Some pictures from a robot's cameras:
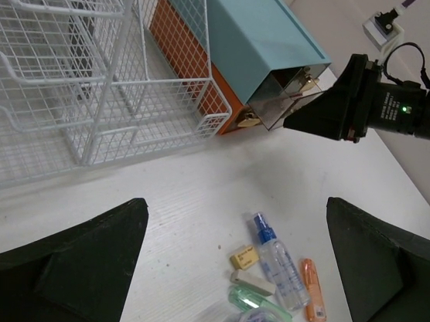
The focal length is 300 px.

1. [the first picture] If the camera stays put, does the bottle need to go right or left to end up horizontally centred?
left
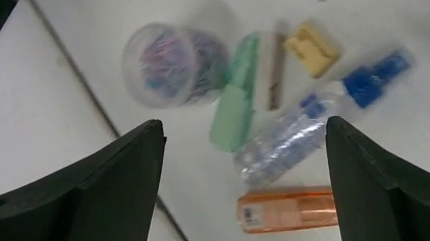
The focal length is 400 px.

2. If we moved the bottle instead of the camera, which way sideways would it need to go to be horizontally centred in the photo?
left
